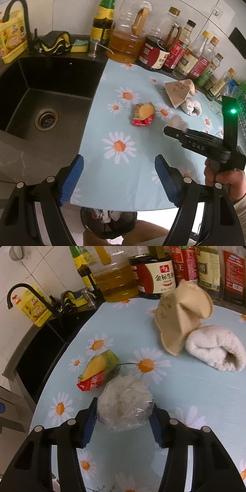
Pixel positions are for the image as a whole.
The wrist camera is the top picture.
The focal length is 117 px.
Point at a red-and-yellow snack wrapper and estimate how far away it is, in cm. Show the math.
Pixel: (143, 113)
Edge pixels: (133, 113), (155, 115)
Size in the image = sqrt((155 - 133)**2 + (115 - 113)**2) = 22 px
Physical size ~ 5.0 cm
Distance from the camera = focal length * physical size / size in the image = 117 * 5.0 / 22 = 26.6 cm
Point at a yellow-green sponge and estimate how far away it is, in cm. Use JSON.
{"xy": [80, 46], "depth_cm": 32.7}
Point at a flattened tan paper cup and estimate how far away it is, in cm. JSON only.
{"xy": [178, 91], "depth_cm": 27.7}
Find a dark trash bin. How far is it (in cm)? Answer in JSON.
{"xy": [108, 217], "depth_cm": 44.9}
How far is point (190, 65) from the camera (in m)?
0.338
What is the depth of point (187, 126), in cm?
23.1
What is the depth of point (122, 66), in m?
0.351
